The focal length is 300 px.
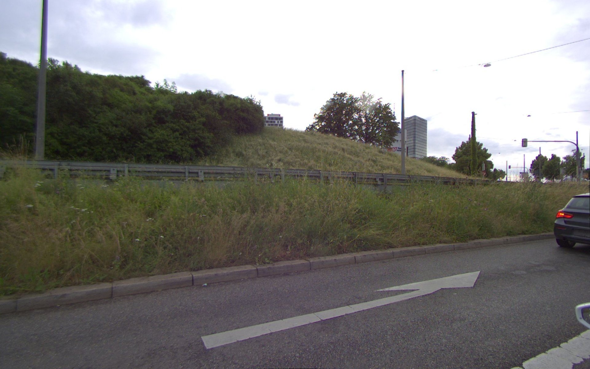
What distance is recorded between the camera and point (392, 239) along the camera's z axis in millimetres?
6706

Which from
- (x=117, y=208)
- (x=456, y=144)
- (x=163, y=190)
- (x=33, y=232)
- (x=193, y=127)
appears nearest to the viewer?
(x=33, y=232)

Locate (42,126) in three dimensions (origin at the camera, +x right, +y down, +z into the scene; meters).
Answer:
(-14.08, -3.20, 16.69)

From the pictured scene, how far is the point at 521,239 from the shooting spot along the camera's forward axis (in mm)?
8369

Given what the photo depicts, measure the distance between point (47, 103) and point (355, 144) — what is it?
32.0m

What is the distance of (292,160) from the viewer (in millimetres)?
27547

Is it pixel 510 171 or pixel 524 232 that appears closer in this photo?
pixel 524 232

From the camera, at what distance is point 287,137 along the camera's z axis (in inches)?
1374

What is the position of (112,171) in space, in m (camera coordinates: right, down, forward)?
(-4.35, -0.34, 7.14)

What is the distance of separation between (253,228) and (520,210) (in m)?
9.38

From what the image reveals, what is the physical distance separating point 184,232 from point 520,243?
8163mm

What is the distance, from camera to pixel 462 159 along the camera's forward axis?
51286 millimetres

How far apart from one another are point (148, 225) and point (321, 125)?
4626 centimetres

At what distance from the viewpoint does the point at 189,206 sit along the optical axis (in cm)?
588

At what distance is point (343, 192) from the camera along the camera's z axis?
827 centimetres

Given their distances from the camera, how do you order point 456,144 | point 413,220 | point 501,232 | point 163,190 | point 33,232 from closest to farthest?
point 33,232, point 163,190, point 413,220, point 501,232, point 456,144

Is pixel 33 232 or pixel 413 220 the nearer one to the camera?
pixel 33 232

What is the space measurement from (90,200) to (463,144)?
262ft

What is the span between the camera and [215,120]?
26.2 m

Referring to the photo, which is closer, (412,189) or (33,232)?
(33,232)

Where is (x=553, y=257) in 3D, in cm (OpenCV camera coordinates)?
(552, 145, 650)

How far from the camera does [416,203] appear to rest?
838 centimetres

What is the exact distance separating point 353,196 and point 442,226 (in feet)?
7.90
